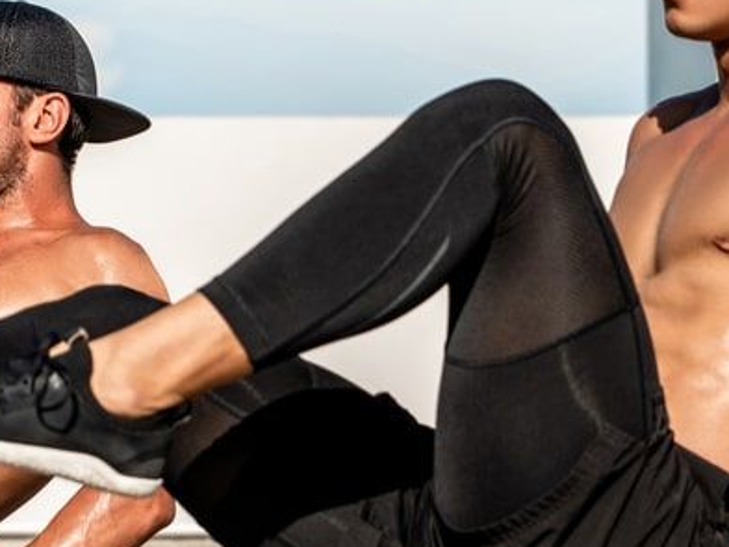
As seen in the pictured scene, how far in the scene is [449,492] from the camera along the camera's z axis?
10.8 feet

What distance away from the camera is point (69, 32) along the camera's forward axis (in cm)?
500

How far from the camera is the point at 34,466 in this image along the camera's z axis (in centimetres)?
298

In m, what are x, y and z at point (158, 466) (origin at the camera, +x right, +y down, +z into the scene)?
(-0.25, 0.23, 3.08)

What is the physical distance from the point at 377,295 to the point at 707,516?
25.6 inches

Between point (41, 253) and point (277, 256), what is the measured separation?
2023mm

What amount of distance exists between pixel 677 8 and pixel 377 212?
2.89ft

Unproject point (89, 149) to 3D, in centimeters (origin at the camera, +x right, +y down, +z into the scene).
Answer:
(-97, -44, 900)

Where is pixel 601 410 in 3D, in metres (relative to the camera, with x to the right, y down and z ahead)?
(0.29, 0.17, 3.21)

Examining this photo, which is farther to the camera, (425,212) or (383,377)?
(383,377)

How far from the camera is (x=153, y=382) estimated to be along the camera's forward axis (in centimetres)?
300

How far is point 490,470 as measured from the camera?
10.6ft

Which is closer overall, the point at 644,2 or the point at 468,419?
the point at 468,419

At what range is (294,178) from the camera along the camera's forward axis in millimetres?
9193

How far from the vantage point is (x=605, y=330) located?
10.5 ft

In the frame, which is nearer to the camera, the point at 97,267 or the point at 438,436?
the point at 438,436

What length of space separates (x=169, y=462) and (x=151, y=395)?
0.33 m

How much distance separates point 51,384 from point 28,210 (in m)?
2.12

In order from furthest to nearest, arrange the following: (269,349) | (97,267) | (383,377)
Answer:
(383,377) → (97,267) → (269,349)

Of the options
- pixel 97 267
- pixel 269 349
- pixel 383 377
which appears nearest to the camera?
pixel 269 349

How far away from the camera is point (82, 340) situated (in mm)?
3054

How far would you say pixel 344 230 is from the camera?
301 centimetres

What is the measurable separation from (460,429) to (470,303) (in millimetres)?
162
